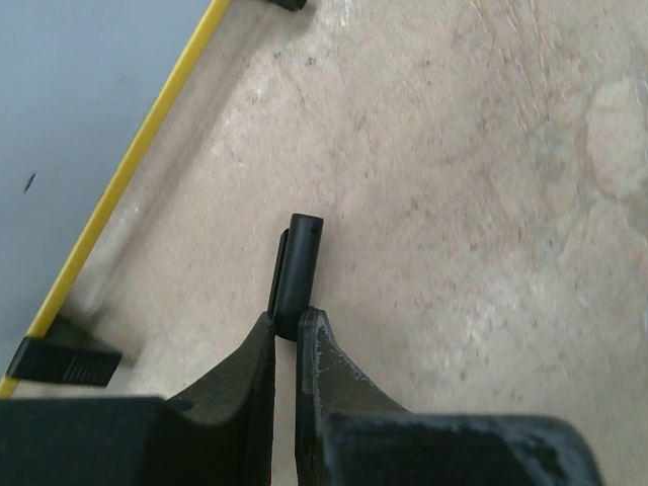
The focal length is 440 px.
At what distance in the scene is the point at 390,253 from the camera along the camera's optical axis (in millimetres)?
160

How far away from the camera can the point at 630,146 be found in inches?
6.39

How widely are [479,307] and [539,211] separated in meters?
0.04

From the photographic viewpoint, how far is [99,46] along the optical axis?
11.6cm

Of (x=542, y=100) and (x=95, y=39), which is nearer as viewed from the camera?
(x=95, y=39)

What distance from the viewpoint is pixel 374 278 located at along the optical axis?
0.524ft

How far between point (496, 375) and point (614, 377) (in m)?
0.04

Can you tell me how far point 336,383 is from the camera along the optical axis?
0.281 ft

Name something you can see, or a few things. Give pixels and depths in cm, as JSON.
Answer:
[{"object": "black marker cap", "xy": [297, 267], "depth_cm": 14.2}]

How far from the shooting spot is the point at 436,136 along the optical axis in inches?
6.39

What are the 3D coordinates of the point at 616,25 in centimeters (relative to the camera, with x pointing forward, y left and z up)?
(16.5, -11.1, 8.2)

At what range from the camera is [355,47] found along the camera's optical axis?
6.46 inches

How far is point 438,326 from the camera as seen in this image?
0.521 ft

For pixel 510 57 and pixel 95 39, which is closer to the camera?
pixel 95 39

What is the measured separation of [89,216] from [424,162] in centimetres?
11.6

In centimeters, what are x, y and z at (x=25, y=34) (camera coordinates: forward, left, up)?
(10.0, 7.0, 4.9)

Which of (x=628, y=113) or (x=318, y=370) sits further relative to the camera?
(x=628, y=113)

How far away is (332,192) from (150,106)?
6.8 cm
